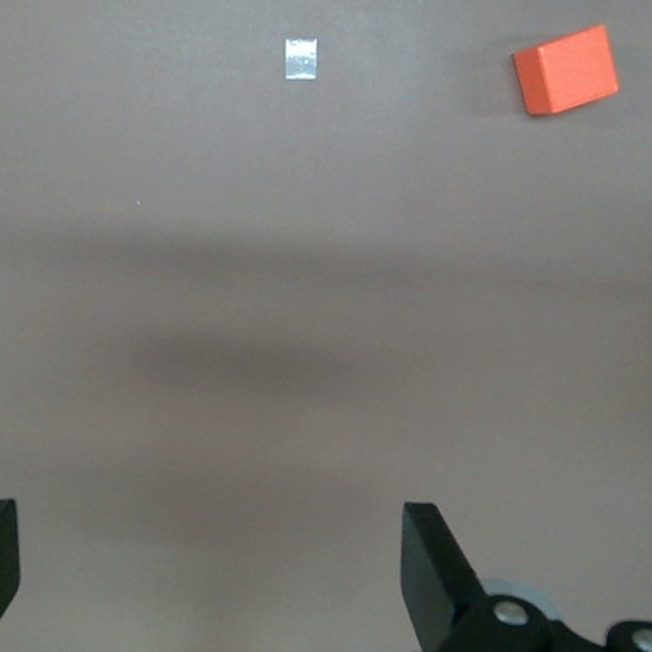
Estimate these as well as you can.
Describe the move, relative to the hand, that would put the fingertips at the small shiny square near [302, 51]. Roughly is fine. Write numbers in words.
Right by forty-eight millimetres, up by two hundred millimetres and forward by three hundred fifty-eight millimetres
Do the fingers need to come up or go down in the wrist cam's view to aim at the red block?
Up
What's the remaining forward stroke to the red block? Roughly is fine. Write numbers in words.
Three hundred thirteen millimetres
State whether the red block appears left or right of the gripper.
Right
